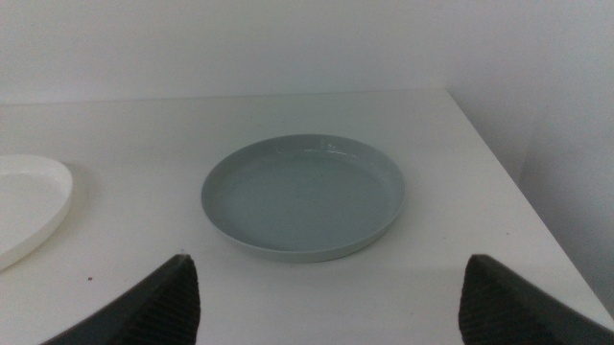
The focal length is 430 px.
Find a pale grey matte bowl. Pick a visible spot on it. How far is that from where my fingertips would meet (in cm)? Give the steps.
Where the fingertips would meet: pixel (331, 287), depth ≈ 11.9 cm
Pale grey matte bowl: pixel (303, 193), depth ≈ 41.0 cm
Forward = object depth − fingertip depth = 41.0 − 11.9 = 29.1 cm
Right of the fingertips ≈ -1.0 cm
Down from the fingertips ≈ -1.1 cm
Distance = √(forward² + right² + down²) = √(29.1² + (-1.0)² + (-1.1)²) = 29.1 cm
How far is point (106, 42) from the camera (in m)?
0.581
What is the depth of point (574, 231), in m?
0.560
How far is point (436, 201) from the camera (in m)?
0.400
